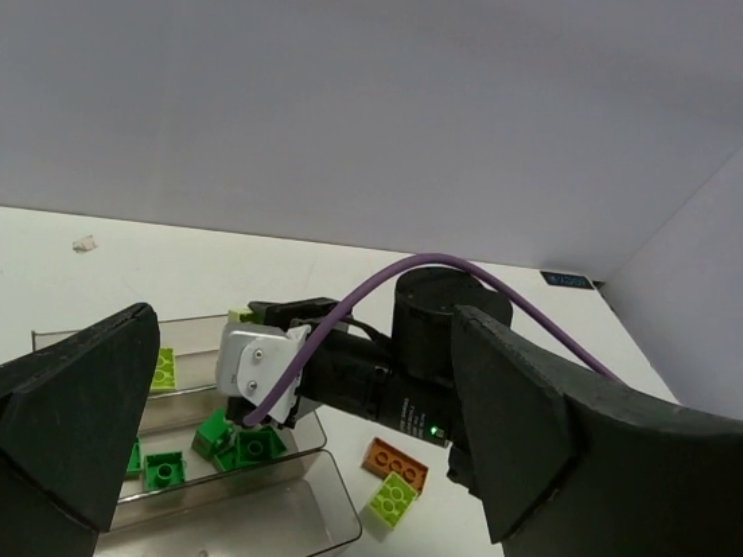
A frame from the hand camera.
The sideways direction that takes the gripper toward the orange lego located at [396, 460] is right.
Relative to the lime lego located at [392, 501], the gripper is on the left.
